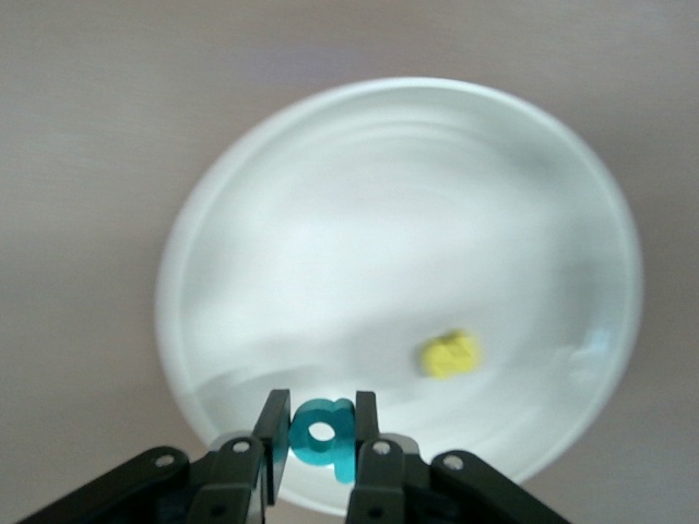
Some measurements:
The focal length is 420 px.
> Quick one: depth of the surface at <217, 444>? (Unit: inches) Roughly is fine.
about 5 in
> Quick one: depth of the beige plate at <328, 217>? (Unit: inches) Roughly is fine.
about 7 in
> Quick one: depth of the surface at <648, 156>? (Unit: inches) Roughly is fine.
about 7 in
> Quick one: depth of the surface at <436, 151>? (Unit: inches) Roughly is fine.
about 7 in
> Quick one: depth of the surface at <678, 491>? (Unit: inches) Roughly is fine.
about 10 in
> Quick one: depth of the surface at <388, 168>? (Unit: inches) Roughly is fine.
about 7 in
